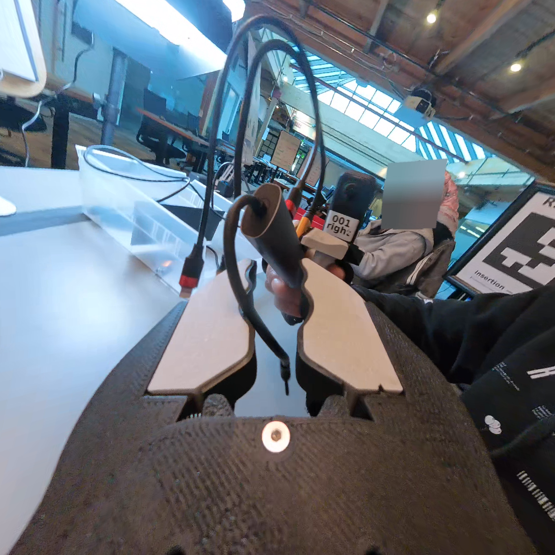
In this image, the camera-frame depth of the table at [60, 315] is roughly 0.227 metres.
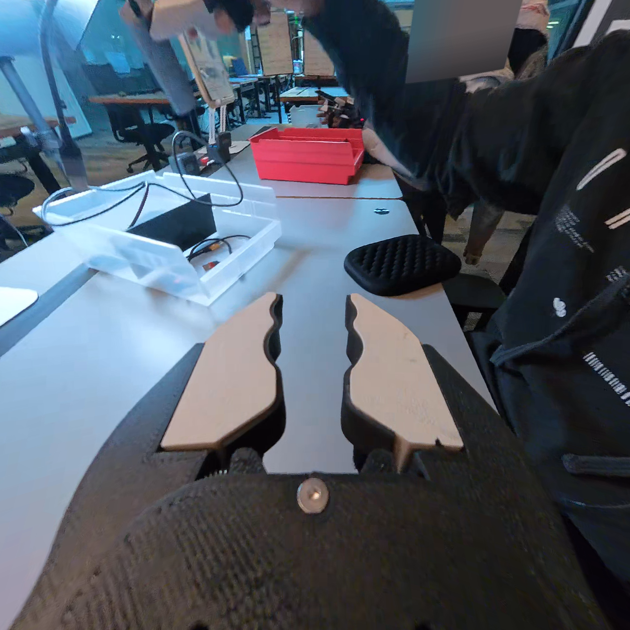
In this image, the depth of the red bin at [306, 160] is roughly 0.714 metres.
